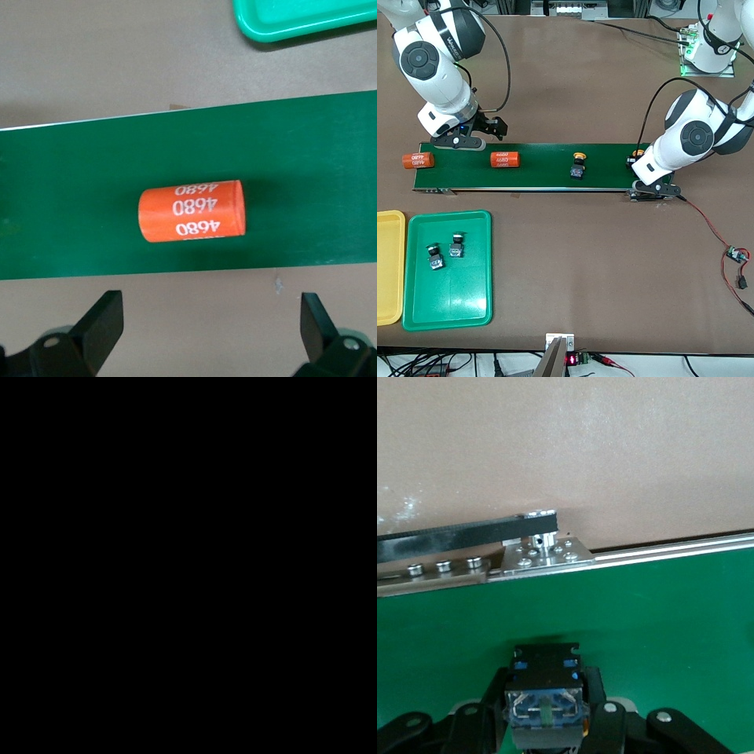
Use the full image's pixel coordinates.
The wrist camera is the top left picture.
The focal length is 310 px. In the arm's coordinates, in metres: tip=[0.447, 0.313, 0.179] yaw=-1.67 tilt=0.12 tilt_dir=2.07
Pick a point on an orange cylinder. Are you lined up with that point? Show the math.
Orange cylinder: at (192, 210)
Spot straight below the gripper: (233, 233)
Error right in the picture ≈ -0.027 m
Error up in the picture ≈ 0.030 m
Picture right, in the arm's axes = (cos(yaw), sin(yaw)) = (cos(-1.67), sin(-1.67)) = (-0.099, -0.995)
Picture up, in the arm's axes = (-sin(yaw), cos(yaw)) = (0.995, -0.099)
Move = error right × picture right + error up × picture up = -0.027 × (-0.099, -0.995) + 0.030 × (0.995, -0.099) = (0.033, 0.024) m
Goal = tip + move = (0.447, 0.313) + (0.033, 0.024) = (0.480, 0.337) m
Distance to move = √(0.033² + 0.024²) = 0.041 m
Lined up (within 0.02 m)? 0.041 ≥ 0.02, so no
